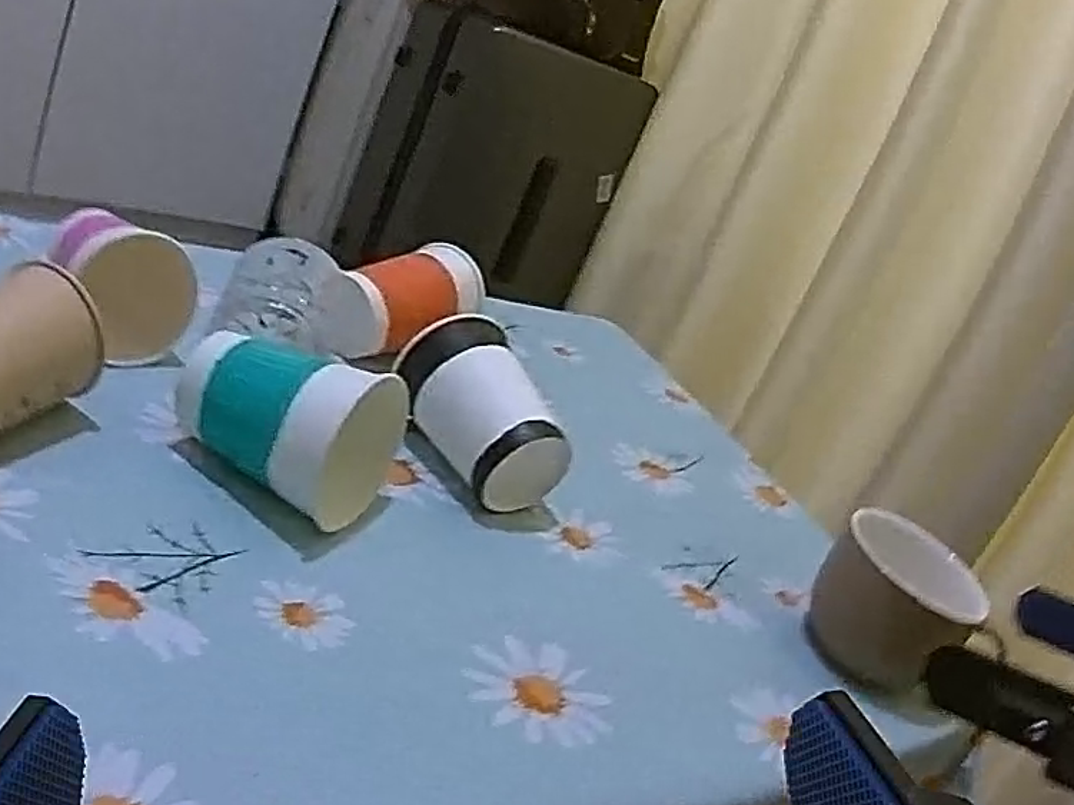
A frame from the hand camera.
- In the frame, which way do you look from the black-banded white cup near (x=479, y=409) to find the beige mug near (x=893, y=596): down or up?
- Down.
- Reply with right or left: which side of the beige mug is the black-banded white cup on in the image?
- Left.
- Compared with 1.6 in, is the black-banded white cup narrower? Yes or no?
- No.
